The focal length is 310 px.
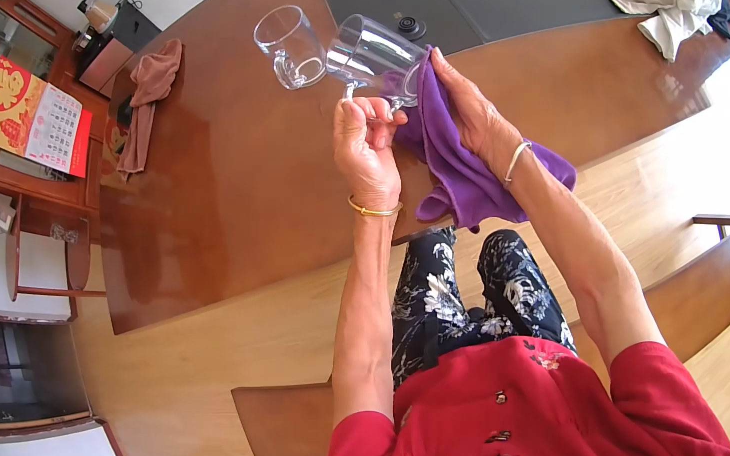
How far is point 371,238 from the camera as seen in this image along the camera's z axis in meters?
0.332

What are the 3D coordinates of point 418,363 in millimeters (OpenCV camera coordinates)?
(85, 224, 470)

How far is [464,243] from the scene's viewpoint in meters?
1.026

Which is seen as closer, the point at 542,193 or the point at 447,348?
the point at 542,193

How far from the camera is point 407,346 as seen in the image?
1.695 ft

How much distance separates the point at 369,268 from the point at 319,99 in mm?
257

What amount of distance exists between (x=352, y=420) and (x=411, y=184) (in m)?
0.318

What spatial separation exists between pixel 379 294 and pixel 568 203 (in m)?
0.227

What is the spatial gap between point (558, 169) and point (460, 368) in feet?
0.940

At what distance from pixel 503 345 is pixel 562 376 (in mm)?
105

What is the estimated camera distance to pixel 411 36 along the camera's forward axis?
0.410 m

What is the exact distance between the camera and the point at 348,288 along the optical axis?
0.344 meters

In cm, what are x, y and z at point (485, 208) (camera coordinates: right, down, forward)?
(14.1, -2.2, 34.4)

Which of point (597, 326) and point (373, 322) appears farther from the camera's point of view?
point (373, 322)

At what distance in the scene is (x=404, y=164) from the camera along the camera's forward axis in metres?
0.445

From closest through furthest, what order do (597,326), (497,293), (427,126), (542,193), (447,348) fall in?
(597,326), (542,193), (427,126), (447,348), (497,293)

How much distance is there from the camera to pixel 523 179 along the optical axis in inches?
11.61

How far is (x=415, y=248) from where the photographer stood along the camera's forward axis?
617mm

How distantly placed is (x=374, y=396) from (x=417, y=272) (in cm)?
31.6

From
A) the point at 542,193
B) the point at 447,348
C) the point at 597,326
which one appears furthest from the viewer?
the point at 447,348

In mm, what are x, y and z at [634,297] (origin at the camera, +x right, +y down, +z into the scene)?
(248, 69, 202)

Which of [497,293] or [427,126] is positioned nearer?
[427,126]

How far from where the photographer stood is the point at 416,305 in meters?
0.561
